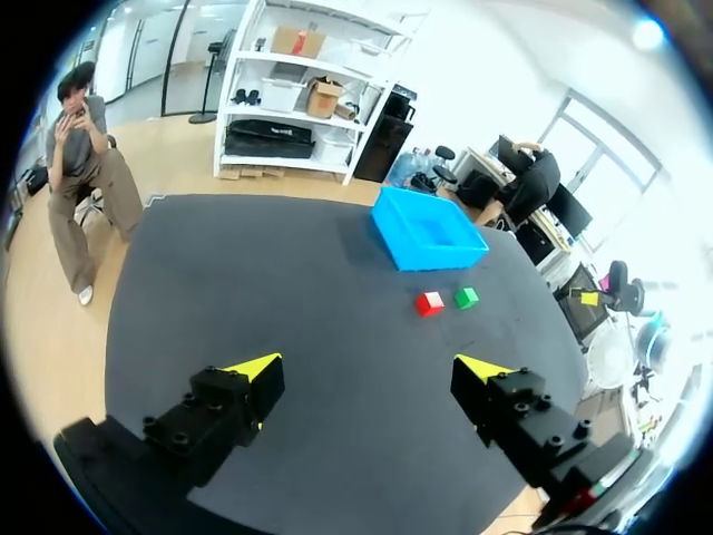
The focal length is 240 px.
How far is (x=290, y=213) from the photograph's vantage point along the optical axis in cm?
40.1

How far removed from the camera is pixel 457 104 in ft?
6.067

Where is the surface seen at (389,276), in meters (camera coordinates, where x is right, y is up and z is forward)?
(0.038, -0.007, 0.397)

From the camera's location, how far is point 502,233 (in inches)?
31.90

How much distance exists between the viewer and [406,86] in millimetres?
1593

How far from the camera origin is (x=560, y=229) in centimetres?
196.3

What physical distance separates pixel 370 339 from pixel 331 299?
0.254 feet

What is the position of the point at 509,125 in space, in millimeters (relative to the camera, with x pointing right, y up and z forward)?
(1827, 1890, 2152)

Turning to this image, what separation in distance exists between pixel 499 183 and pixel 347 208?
2.984 metres

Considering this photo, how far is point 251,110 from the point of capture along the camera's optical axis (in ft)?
3.604

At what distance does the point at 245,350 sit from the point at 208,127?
2793 millimetres

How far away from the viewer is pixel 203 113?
1.806 meters

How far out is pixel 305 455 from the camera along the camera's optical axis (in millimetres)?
180

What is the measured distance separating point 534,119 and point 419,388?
12.083 ft

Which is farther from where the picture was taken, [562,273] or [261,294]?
[562,273]

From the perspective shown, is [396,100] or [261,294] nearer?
[261,294]

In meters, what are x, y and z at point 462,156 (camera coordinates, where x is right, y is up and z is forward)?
(1.164, 1.413, 2.435)

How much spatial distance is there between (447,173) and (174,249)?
8.180ft

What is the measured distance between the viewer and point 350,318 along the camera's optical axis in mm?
316

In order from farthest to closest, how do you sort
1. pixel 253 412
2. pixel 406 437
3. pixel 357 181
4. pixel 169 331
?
pixel 357 181 > pixel 406 437 > pixel 169 331 > pixel 253 412

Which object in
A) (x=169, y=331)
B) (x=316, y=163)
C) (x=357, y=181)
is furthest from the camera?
(x=357, y=181)

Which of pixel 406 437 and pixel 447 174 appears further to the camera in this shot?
pixel 447 174

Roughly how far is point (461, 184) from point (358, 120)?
5.946 ft
